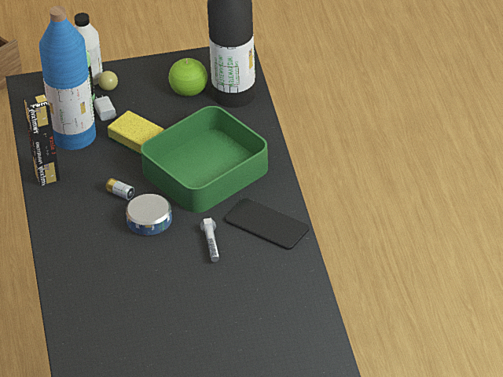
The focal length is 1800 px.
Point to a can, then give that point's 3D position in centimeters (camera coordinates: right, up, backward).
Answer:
(148, 214), at (-19.1, -4.9, -336.4)

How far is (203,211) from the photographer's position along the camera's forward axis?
3.415m

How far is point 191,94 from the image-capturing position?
11.948 feet

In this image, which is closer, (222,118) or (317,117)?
(222,118)

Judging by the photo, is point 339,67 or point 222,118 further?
point 339,67

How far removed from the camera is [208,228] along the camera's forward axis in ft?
11.002

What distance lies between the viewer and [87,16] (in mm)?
3619

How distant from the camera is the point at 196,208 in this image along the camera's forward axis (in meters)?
3.406

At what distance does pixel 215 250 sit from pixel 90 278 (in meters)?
0.234

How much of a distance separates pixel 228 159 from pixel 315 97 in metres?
1.132

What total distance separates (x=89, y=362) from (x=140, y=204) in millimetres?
371

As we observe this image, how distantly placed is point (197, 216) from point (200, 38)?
4.854 feet

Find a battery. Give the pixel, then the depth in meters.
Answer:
[119,188], 3.436 meters

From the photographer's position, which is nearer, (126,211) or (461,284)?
(126,211)

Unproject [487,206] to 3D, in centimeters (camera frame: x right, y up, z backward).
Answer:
(56.4, -4.2, -430.2)

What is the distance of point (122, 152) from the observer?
11.637 feet

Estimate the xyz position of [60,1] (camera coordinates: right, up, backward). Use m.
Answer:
(-0.526, 0.515, -4.955)

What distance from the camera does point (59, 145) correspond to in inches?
140.23

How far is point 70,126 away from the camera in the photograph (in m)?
3.517
